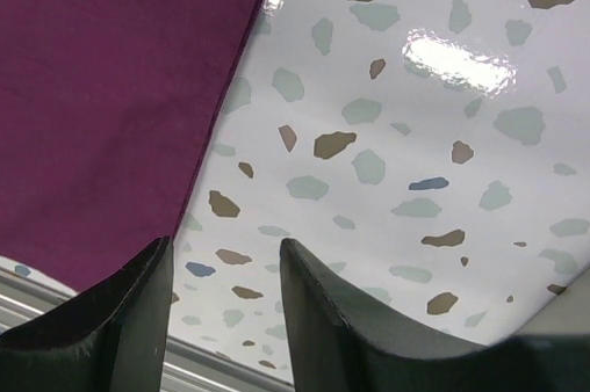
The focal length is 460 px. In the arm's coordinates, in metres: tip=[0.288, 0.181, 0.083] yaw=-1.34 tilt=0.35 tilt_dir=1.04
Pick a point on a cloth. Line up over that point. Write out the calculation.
Cloth: pixel (59, 46)
Where the gripper would land: (269, 137)
Gap right in the picture ≈ -0.095 m
Gap up in the picture ≈ 0.036 m
Picture right, in the arm's axes = (cos(yaw), sin(yaw)) = (cos(-1.34), sin(-1.34)) = (0.229, -0.973)
Picture up, in the arm's axes = (-sin(yaw), cos(yaw)) = (0.973, 0.229)
Move = gap right × picture right + gap up × picture up = -0.095 × (0.229, -0.973) + 0.036 × (0.973, 0.229) = (0.013, 0.101) m
Target = tip + move = (0.288, 0.181) + (0.013, 0.101) = (0.301, 0.282) m
Distance to move = √(0.013² + 0.101²) = 0.102 m
Lined up to begin with (within 0.02 m)? 0.102 ≥ 0.02, so no
